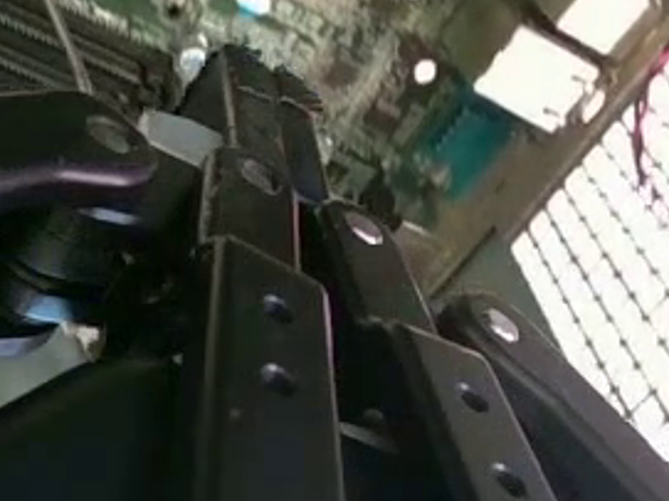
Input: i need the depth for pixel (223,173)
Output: Roughly 11.4 centimetres
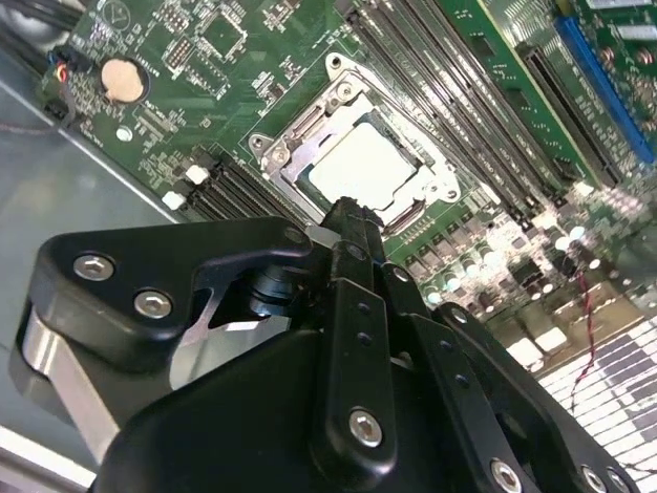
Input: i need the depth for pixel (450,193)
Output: Roughly 23.2 centimetres
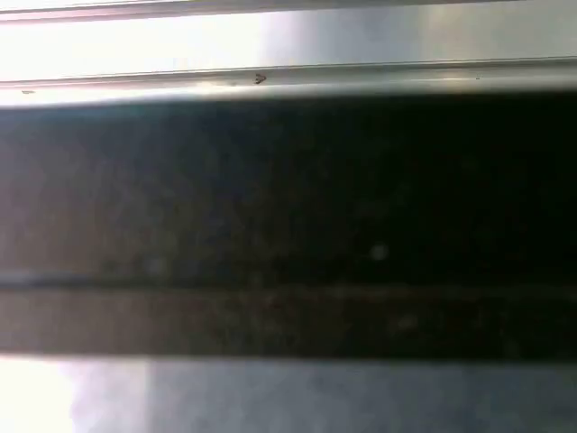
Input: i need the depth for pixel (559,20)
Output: Roughly 18.0 centimetres
